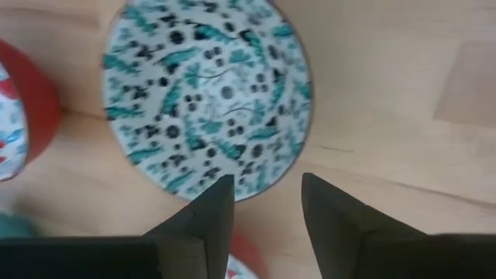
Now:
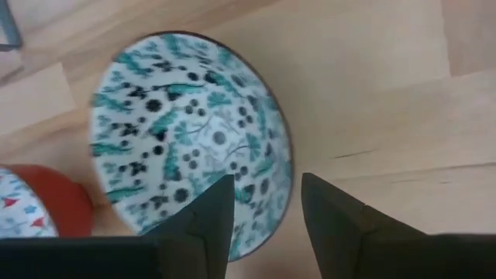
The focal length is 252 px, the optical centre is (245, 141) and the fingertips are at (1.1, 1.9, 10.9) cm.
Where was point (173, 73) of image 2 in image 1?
[211, 15]
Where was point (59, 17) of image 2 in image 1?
out of view
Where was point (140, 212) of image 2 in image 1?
[133, 136]
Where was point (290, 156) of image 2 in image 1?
[302, 140]
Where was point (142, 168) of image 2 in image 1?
[144, 94]
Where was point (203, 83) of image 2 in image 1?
[235, 37]
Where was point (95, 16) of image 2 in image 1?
out of view
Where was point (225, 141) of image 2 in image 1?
[231, 97]
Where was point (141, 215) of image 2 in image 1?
[133, 140]
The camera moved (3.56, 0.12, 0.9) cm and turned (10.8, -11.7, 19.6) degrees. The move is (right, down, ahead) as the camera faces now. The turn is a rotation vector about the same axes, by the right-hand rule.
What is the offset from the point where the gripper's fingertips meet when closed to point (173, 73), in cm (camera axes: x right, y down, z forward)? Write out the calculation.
Match in image 1: (211, 15)
Lens distortion: small
Corrected for the turn = (211, 15) rotated by (-10.8, 11.7, -19.6) degrees = (233, 79)
Disparity in x = 233 - 173 = 60 px
Pixels from centre = 233 - 245 = -12 px
Depth = (focal length · move right - pixels from centre · move ahead) / disparity = (252 · 3.56 - (-12) · 0.9) / 60 = (897.12 - (-10.8)) / 60 = 907.92 / 60 = 15.1 cm
Right of the camera = (x - centre x) · depth / focal length = (173 - 245) · 15.1 / 252 = -4.3 cm
Down from the camera = (y - centre y) · depth / focal length = (73 - 141) · 15.1 / 252 = -4.1 cm
From the fingertips = (right, down, depth) - fingertips = (-4.3, -4.1, 15.1) - (1.1, 1.9, 10.9) = (-5.4, -6.0, 4.2) cm
If I closed now, would that point be between the fingertips? no
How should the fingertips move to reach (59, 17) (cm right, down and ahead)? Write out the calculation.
Match in image 1: out of view, so can't triangulate
Depth by eye ≈ 20.5 cm
Right of the camera ≈ -15.4 cm
Down from the camera ≈ -10.2 cm
From the fingertips = (right, down, depth) - fingertips = (-15.4, -10.2, 20.5) - (1.1, 1.9, 10.9) = (-16.5, -12.1, 9.6) cm
If I closed now, would that point be between the fingertips? no
